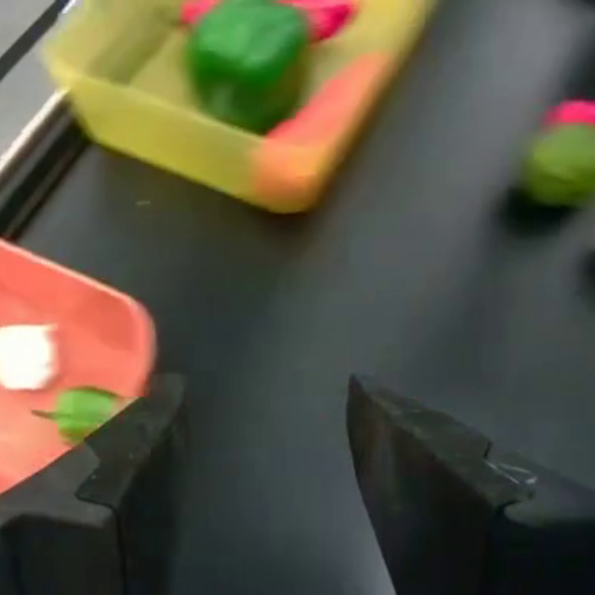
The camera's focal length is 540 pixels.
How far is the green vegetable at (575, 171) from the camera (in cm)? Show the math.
Physical size ≈ 4.5 cm
Edges: (575, 124), (575, 205)
Size in pixels = 205 − 124 = 81 px
Distance = focal length × physical size / size in pixels = 540 × 4.5 / 81 = 30.0 cm
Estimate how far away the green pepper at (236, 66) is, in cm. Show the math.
Physical size ≈ 7.2 cm
Edges: (189, 66), (306, 66)
Size in pixels = 306 − 189 = 117 px
Distance = focal length × physical size / size in pixels = 540 × 7.2 / 117 = 33.2 cm
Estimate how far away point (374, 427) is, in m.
0.088
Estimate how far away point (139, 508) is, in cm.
6.7
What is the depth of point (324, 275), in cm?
31.0
